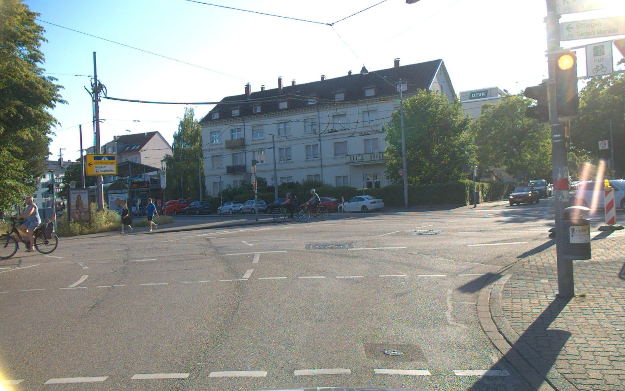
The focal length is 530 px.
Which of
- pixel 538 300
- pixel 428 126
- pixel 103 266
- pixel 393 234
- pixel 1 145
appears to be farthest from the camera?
pixel 428 126

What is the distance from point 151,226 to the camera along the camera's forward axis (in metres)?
30.6

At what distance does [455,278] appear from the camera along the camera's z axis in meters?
8.86

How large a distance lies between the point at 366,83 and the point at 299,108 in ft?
32.3

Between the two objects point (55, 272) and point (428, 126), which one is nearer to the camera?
point (55, 272)

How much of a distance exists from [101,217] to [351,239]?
840 inches

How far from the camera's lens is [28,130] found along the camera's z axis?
104 ft

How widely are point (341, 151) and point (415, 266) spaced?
60.7 meters

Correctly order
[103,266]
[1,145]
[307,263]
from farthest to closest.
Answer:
[1,145]
[103,266]
[307,263]

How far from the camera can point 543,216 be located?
22.1 metres

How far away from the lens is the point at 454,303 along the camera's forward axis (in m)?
7.16

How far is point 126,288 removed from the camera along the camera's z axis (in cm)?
899

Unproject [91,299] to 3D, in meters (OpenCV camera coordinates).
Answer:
(-3.51, 1.58, 8.15)

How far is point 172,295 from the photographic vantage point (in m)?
8.24

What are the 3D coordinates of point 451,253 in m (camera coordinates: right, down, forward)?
(3.07, 1.32, 12.00)

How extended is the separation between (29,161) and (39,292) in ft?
108

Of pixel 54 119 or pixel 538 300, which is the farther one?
pixel 54 119

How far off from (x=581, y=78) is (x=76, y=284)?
890 cm

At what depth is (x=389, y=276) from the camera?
9.28m

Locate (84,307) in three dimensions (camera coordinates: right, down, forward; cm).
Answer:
(-336, 158, 757)

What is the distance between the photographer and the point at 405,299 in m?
7.40

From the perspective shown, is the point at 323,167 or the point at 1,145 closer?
the point at 1,145

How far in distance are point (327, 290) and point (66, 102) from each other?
29724mm
